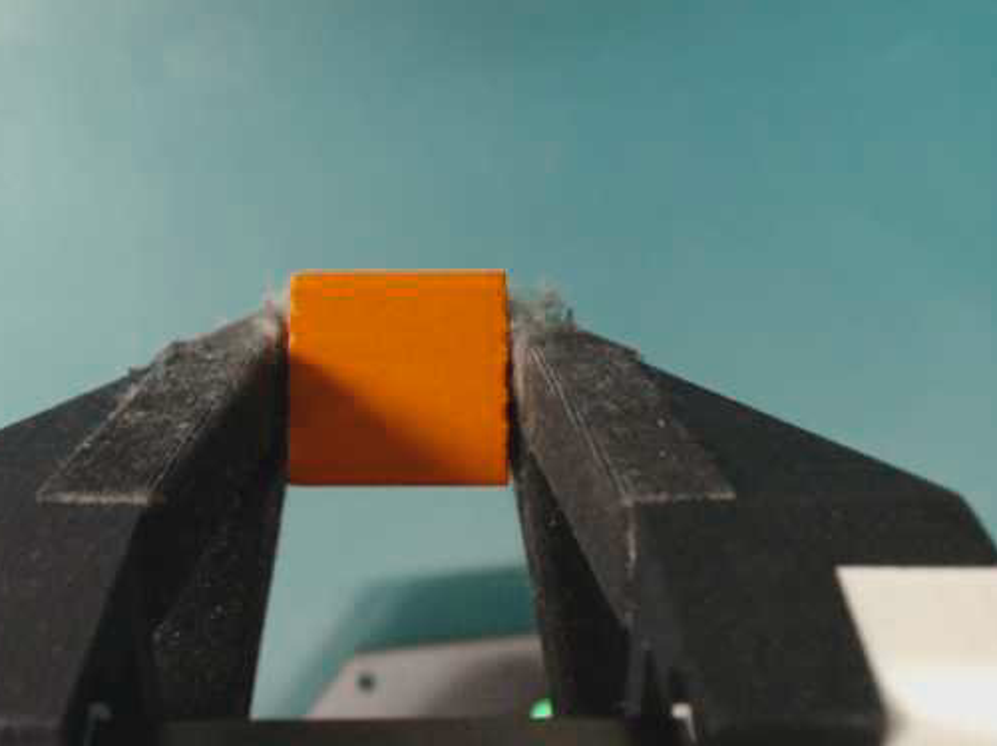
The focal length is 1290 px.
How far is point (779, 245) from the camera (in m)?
0.350
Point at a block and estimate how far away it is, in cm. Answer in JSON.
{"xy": [397, 378], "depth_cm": 13.7}
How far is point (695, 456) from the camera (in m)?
0.099
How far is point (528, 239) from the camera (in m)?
0.355
